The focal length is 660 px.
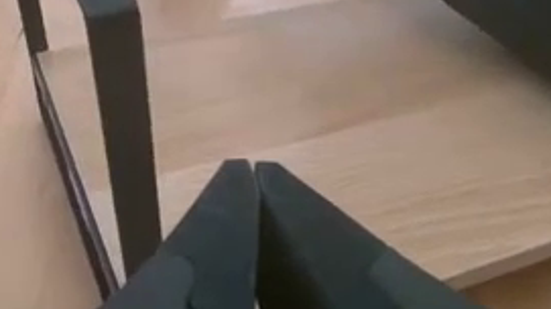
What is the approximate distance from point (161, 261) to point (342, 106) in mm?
257

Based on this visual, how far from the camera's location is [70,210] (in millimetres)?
312

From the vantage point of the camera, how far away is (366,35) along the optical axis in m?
0.376

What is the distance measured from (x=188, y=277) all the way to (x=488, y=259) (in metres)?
0.211

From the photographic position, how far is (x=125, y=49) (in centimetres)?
12.3

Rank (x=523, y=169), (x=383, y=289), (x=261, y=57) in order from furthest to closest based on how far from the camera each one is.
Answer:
(x=261, y=57) > (x=523, y=169) > (x=383, y=289)

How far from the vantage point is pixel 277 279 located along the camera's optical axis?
3.39 inches

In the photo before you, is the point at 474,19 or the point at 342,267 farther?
the point at 474,19

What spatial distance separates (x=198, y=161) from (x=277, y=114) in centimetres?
4.9

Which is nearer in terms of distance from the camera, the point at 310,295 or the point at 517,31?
the point at 310,295

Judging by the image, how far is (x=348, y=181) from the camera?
11.21 inches

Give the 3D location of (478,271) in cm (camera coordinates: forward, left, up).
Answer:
(25.9, -7.3, -4.2)

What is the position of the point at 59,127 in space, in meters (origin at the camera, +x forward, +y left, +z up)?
(0.297, 0.100, 0.013)

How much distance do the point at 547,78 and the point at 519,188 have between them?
0.086 metres

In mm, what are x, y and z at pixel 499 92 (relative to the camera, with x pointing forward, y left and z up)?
(346, -109, 32)

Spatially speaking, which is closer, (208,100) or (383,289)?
(383,289)

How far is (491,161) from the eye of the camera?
30.4cm

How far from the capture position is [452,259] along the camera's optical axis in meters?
0.259

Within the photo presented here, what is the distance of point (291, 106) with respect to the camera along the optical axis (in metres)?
0.320

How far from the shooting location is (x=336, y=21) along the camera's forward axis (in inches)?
15.17

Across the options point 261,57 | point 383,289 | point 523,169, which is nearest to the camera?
point 383,289

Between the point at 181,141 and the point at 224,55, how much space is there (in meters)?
0.073

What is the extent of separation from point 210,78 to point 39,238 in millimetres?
113
